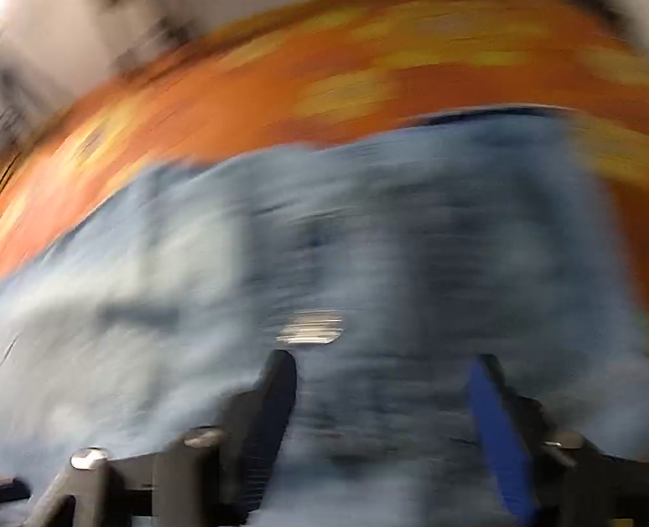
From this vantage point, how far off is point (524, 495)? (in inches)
Estimated at 2.3 in.
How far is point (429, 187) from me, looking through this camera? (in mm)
The depth is 181 mm.
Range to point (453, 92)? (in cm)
28.2 cm from the camera.
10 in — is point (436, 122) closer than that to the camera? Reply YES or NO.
YES
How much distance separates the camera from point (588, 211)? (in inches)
The camera is 6.1 in from point (588, 211).
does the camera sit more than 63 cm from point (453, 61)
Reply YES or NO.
NO
